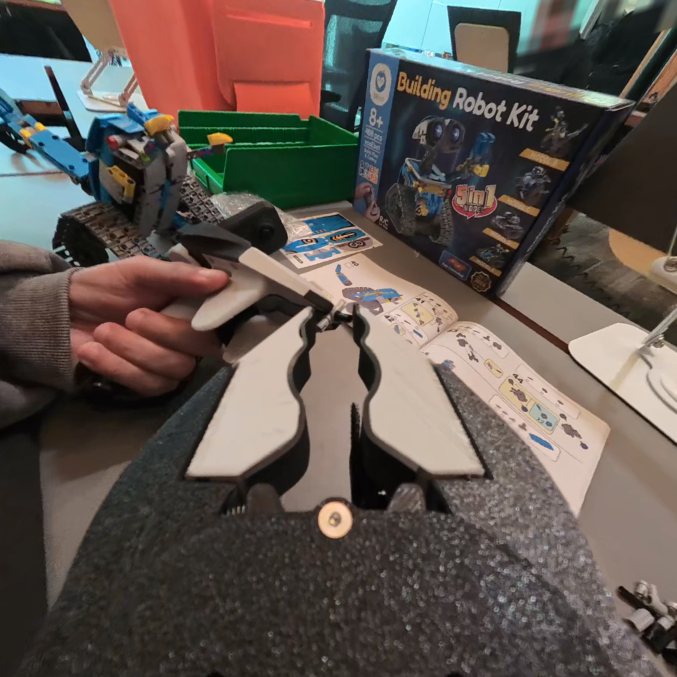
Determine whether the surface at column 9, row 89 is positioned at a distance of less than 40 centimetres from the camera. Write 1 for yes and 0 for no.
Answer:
0
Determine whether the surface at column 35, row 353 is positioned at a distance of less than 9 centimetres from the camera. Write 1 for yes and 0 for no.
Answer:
0
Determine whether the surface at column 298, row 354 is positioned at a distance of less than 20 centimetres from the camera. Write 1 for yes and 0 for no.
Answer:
1
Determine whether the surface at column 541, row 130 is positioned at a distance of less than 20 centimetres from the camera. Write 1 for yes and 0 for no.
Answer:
0
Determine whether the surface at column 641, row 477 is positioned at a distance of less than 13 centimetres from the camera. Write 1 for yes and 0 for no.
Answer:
0
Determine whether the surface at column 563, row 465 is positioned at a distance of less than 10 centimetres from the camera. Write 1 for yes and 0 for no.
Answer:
0
